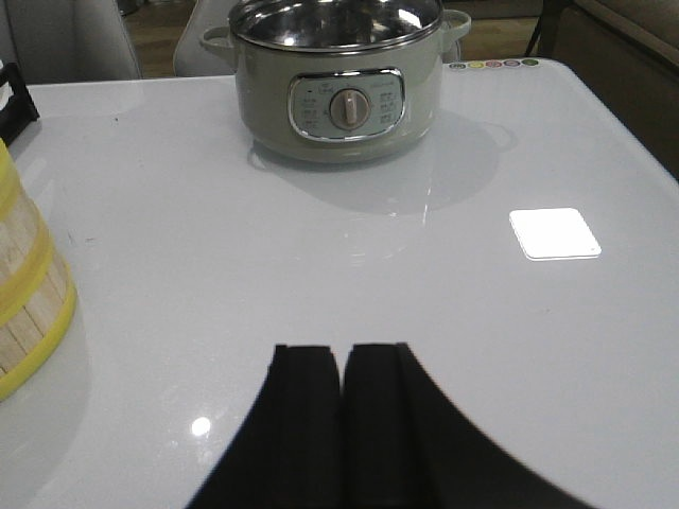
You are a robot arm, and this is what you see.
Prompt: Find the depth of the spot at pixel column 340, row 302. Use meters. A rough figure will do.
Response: 0.43 m.

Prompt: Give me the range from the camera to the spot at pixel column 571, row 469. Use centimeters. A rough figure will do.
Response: 33 cm.

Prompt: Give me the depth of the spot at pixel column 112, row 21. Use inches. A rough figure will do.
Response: 33 in.

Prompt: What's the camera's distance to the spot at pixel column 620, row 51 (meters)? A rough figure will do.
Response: 1.27 m.

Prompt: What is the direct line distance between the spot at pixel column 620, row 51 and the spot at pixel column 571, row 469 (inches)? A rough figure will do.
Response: 49 in.

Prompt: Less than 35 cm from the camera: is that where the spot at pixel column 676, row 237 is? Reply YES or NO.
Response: NO.

